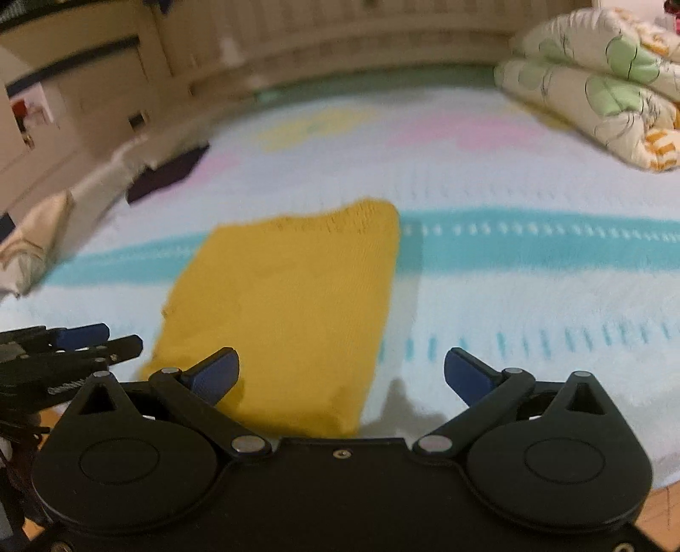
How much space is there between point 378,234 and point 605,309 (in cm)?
22.9

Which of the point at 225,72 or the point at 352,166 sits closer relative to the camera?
the point at 352,166

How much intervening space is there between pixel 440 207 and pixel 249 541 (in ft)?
1.25

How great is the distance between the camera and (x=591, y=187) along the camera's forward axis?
34.0 centimetres

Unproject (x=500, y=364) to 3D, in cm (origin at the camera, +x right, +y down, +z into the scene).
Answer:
(11.0, 5.8, 20.3)

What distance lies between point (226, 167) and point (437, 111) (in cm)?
48.8

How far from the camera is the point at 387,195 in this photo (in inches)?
16.01

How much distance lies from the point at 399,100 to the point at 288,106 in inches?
15.01

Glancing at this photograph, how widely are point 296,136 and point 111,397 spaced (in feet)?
2.29

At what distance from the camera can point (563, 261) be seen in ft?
0.86

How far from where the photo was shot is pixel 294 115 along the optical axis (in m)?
0.80

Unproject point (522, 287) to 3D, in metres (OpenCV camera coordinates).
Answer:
(0.159, 0.003, 0.257)

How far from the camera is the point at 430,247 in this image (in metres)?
0.31

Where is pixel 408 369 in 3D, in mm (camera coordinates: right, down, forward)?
(43, 61, 217)

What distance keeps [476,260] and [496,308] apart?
0.06 m

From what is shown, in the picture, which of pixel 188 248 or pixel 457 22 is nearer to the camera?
pixel 188 248

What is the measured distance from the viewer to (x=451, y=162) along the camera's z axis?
449mm

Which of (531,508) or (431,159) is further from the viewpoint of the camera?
(431,159)

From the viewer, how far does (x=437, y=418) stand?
0.609 feet

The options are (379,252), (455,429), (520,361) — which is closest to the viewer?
(455,429)

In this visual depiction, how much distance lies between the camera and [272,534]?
0.116 ft

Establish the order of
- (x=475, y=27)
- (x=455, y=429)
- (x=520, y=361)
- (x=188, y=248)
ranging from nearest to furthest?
(x=455, y=429), (x=520, y=361), (x=188, y=248), (x=475, y=27)

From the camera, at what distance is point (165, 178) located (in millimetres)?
674
